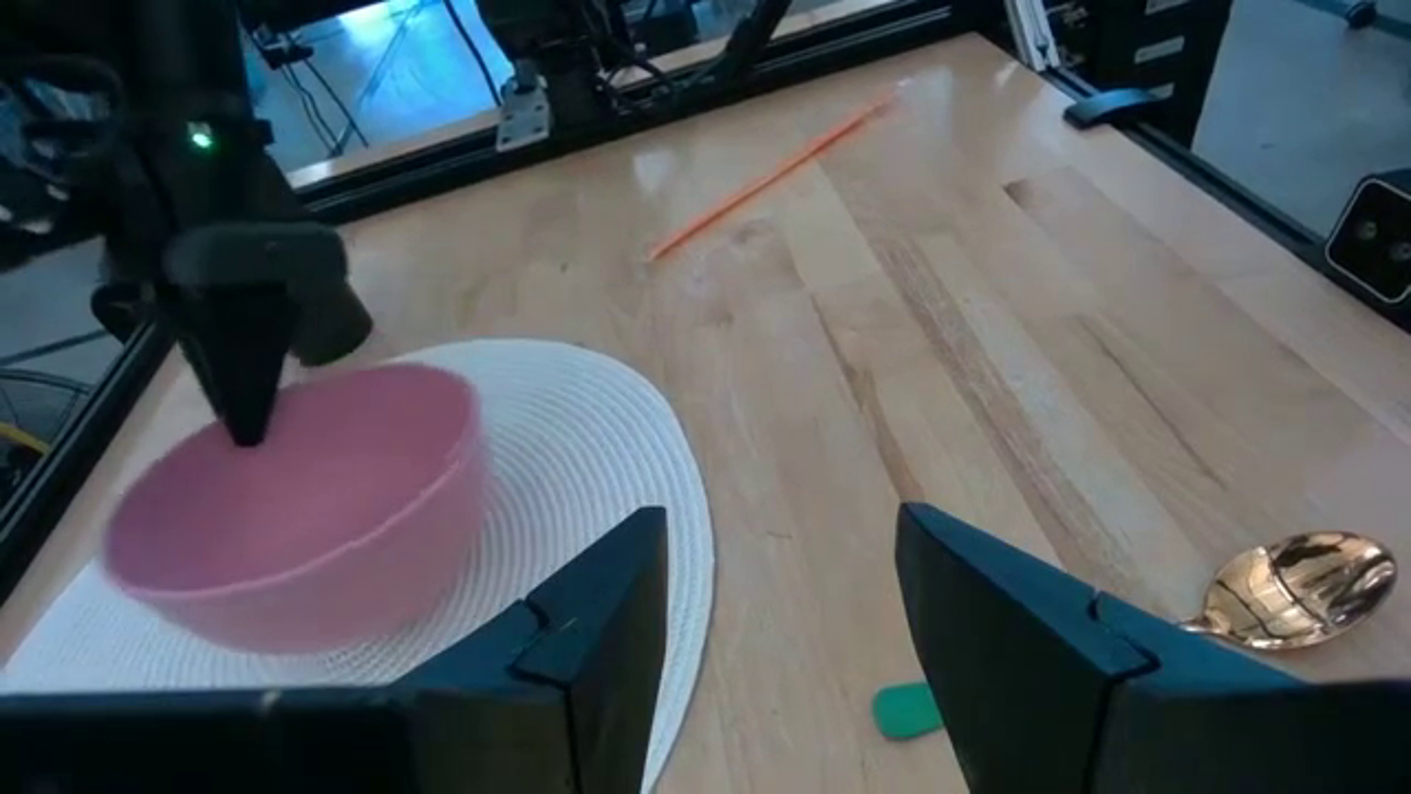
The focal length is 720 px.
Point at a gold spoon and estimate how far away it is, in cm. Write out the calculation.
Pixel: (1301, 587)
Endpoints: (1272, 545), (1303, 644)
Size in the image = sqrt((1303 - 1272)^2 + (644 - 545)^2) = 104 px
Real size ≈ 3.4 cm
Distance from the camera = focal length * real size / size in the image = 720 * 3.4 / 104 = 23.5 cm
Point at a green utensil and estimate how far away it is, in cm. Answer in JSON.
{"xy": [905, 704], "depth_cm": 26.1}
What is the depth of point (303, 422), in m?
0.338
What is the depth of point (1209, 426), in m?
0.318
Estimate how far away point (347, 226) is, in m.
0.681
